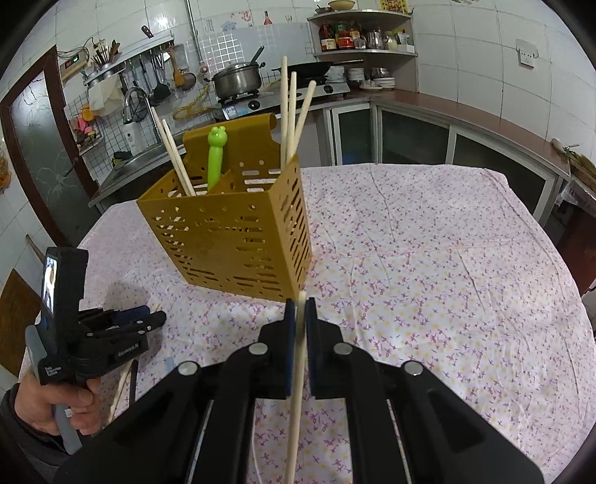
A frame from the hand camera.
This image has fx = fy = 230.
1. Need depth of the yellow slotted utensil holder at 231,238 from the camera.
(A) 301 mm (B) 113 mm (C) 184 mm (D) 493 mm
(C)
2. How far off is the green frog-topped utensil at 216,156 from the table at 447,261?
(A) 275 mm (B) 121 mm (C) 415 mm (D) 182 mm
(A)
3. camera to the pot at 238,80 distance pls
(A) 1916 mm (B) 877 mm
(B)
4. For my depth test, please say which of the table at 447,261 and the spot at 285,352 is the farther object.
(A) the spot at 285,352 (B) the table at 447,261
(B)
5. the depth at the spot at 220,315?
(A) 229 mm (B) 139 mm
(A)
